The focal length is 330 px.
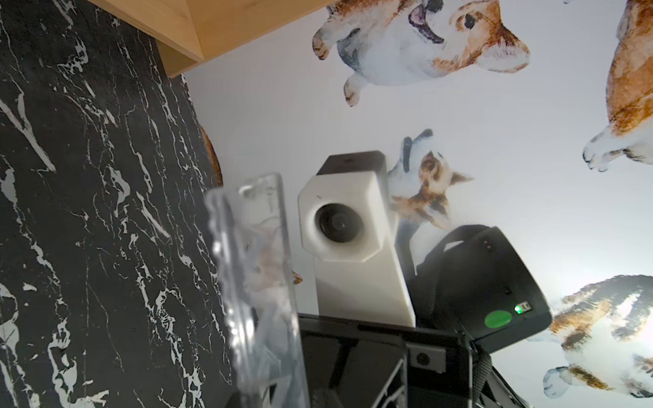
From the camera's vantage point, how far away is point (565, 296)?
24.69 inches

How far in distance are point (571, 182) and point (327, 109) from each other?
434mm

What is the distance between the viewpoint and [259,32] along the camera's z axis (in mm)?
523

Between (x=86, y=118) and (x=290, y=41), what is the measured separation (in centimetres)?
40.1

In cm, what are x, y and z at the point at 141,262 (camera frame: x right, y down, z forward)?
(-22.2, 6.6, 36.1)

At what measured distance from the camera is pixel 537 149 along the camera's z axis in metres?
0.614

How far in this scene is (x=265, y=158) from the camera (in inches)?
25.92

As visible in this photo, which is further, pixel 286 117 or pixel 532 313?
pixel 286 117

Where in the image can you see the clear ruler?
(259, 292)

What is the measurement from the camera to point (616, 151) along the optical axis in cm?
59.8

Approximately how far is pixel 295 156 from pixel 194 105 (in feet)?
0.730

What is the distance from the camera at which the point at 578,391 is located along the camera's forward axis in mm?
637

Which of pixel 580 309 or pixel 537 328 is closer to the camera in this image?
pixel 537 328

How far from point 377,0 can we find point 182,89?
0.380 metres

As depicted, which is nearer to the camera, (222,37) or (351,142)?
(222,37)

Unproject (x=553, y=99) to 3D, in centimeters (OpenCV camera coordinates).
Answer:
(37.0, -16.0, 60.4)

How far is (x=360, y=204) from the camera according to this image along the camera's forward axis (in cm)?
15.7

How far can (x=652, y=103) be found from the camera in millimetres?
588
